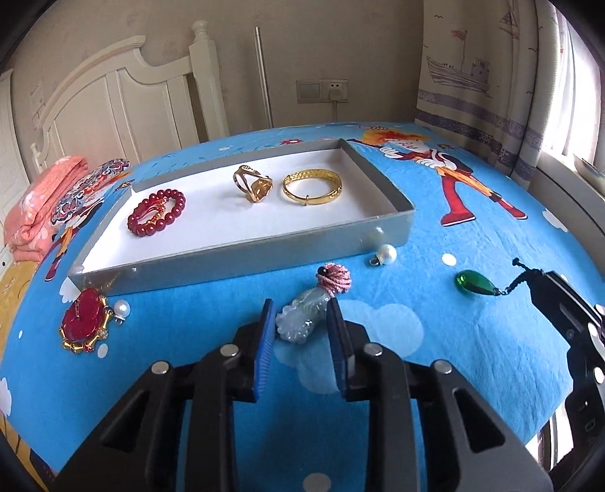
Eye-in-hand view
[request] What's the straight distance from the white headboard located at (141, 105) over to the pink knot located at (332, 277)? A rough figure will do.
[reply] Roughly 100 cm in a straight line.
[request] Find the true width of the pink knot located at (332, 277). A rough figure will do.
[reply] roughly 2 cm
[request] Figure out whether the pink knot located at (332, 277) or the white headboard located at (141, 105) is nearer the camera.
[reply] The pink knot, I think.
